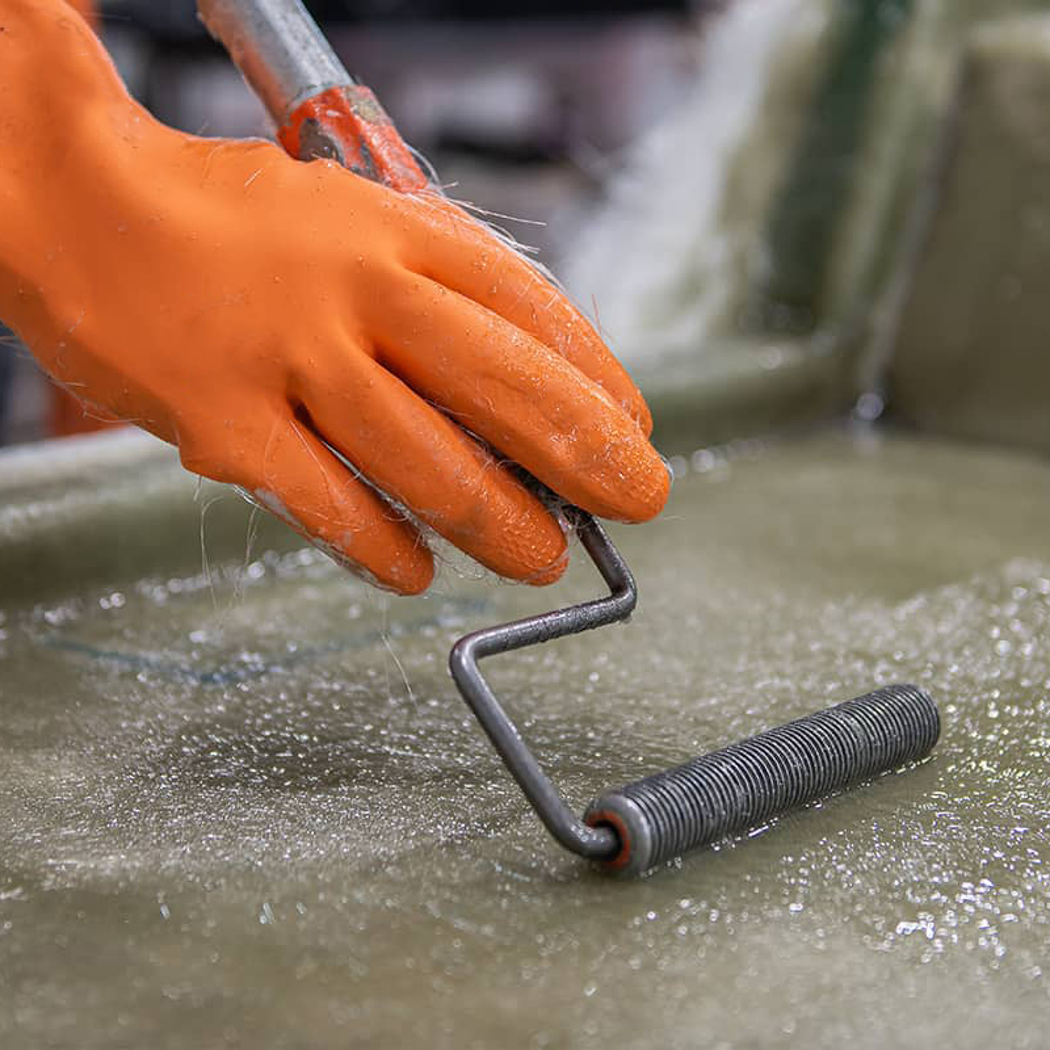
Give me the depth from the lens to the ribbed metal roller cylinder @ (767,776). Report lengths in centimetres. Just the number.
61.1
